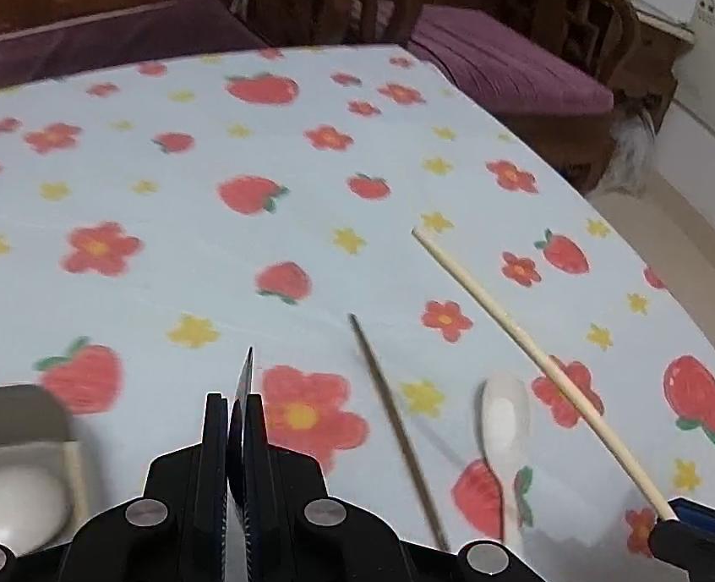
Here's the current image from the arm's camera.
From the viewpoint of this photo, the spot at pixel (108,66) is 76.6 cm away.
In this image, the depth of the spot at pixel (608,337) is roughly 37.0 cm.
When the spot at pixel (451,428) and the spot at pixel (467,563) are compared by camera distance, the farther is the spot at pixel (451,428).
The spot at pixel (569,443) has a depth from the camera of 29.9 cm.
